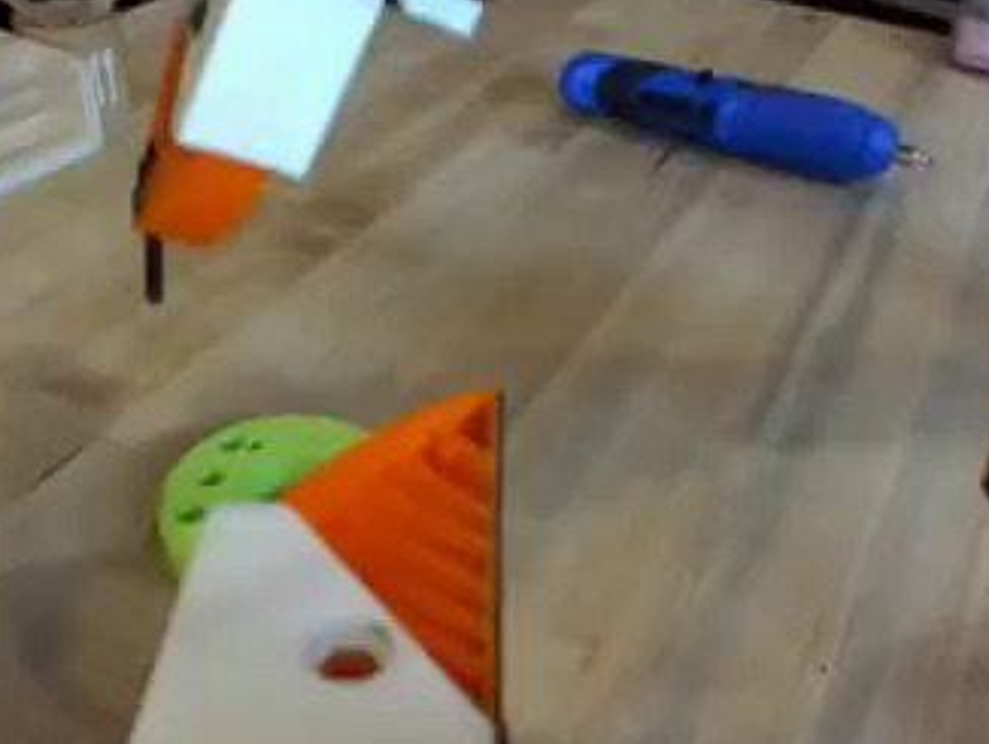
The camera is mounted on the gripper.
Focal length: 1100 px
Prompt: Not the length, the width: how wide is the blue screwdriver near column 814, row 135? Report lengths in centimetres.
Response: Something like 4.5cm.

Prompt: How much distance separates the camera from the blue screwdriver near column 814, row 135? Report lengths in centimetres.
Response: Looks like 65.1cm.

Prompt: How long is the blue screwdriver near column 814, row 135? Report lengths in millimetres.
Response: It's 239mm long.

